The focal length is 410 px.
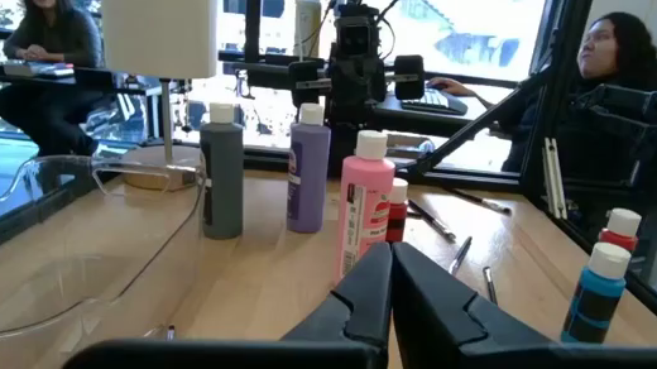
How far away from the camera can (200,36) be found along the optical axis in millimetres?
595

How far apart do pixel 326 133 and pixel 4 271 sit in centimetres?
35.8

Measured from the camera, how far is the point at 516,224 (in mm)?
623

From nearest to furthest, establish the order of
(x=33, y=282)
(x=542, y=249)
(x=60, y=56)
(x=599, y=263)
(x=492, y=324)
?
(x=492, y=324), (x=599, y=263), (x=33, y=282), (x=542, y=249), (x=60, y=56)

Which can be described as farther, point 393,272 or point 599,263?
point 599,263

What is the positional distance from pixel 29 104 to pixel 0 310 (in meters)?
2.353

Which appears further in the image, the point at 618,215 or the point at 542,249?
the point at 542,249

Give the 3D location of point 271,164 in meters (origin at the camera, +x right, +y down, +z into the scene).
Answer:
(-0.107, -0.037, 0.780)

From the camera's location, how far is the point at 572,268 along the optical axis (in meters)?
0.503

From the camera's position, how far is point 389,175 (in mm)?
377

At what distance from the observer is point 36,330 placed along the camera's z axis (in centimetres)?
32.8

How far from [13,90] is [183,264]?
7.769 feet

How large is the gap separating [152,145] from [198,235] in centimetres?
35.1

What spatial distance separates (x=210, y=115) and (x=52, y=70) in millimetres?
1943

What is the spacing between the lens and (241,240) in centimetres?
50.8

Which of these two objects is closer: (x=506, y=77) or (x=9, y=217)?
(x=9, y=217)

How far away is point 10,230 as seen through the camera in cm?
47.6

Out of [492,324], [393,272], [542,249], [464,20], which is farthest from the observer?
[464,20]

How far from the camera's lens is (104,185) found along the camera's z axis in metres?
0.643

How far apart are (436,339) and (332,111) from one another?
2.169 feet

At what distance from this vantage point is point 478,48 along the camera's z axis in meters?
3.388

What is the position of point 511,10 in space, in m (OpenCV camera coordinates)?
(1.501, -1.426, 3.277)

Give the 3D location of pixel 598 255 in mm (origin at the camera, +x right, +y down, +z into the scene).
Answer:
(228, 60, 330)
